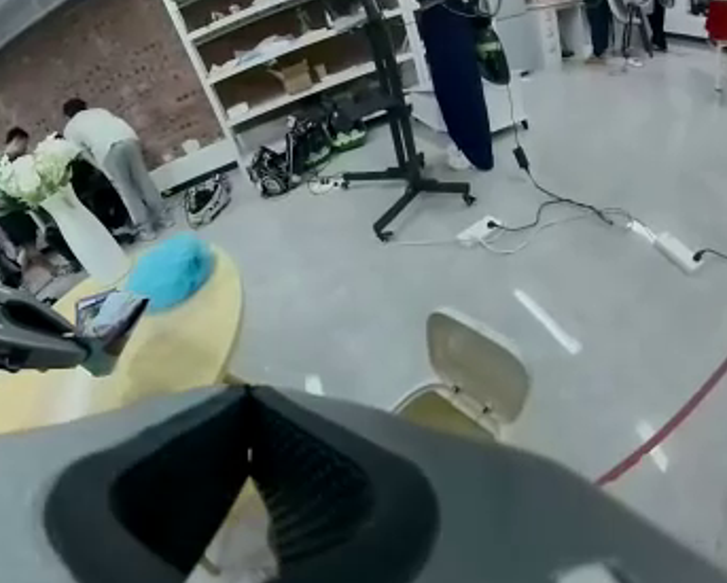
1. When you look at this picture and think about how far things are from the camera, which would you say is nearer, the surface at (x=338, y=232) or the surface at (x=113, y=213)?
The surface at (x=338, y=232)
2. what is distance of the surface at (x=342, y=71) to the camera
Approximately 2.72 m
3. what is distance of the surface at (x=460, y=54) to the camera
Approximately 1.53 m
4. Which sits closer to the camera, the surface at (x=382, y=140) or the surface at (x=488, y=183), in this frame?
The surface at (x=488, y=183)
5. Depth to the surface at (x=128, y=306), please.
Approximately 0.27 m
